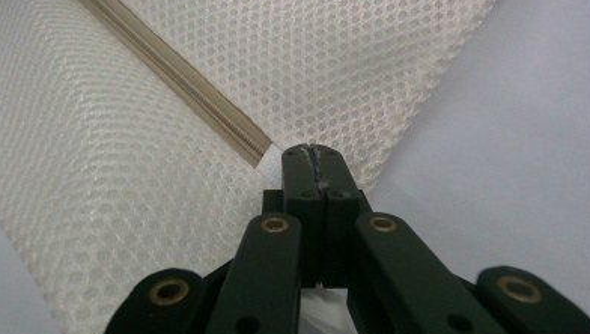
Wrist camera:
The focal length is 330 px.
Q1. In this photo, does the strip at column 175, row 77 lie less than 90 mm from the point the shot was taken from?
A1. No

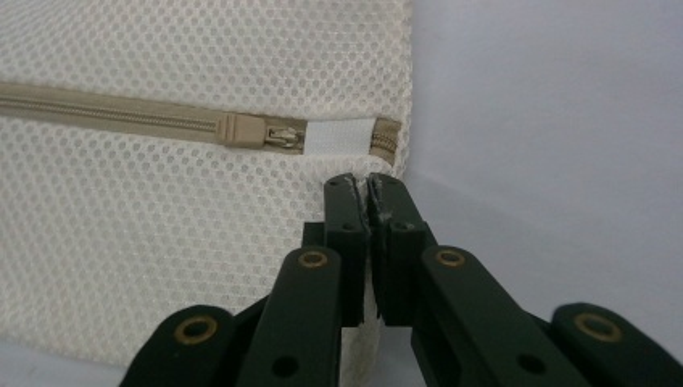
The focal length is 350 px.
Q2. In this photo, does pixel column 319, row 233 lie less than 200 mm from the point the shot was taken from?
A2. Yes

